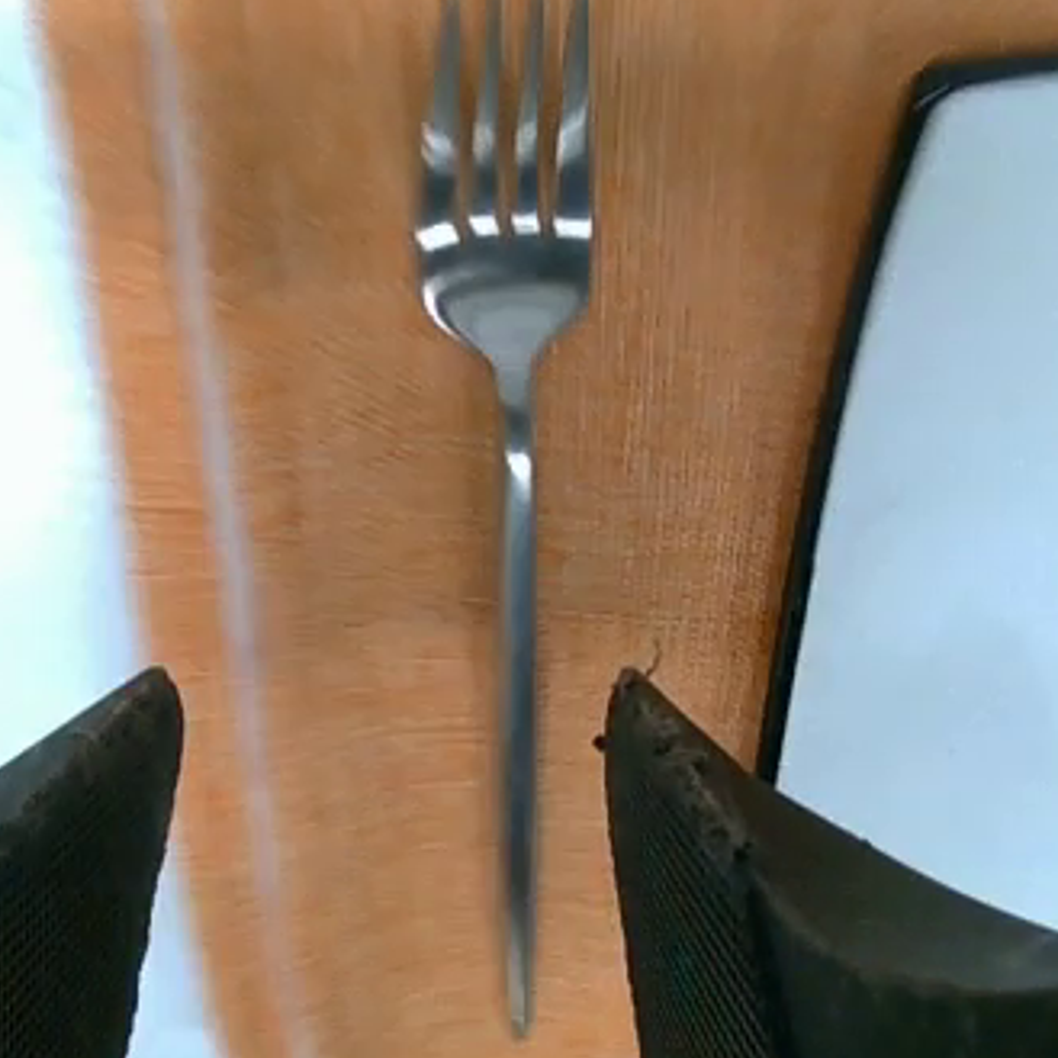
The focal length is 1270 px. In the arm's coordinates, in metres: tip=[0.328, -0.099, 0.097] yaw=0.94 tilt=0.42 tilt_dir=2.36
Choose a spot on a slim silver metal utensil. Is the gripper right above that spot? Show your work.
Slim silver metal utensil: at (503, 246)
Where the gripper would land: (372, 463)
Offset right in the image ≈ 0.021 m
Offset up in the image ≈ 0.036 m
Image right, in the arm's axes = (cos(yaw), sin(yaw)) = (cos(0.94), sin(0.94)) = (0.590, 0.808)
Image up, in the arm's axes = (-sin(yaw), cos(yaw)) = (-0.808, 0.590)
Move = offset right × image right + offset up × image up = 0.021 × (0.590, 0.808) + 0.036 × (-0.808, 0.590) = (-0.017, 0.038) m
Target = tip + move = (0.328, -0.099) + (-0.017, 0.038) = (0.311, -0.061) m
Distance to move = √((-0.017)² + 0.038²) = 0.042 m
Lined up (within 0.02 m)? 0.042 ≥ 0.02, so no
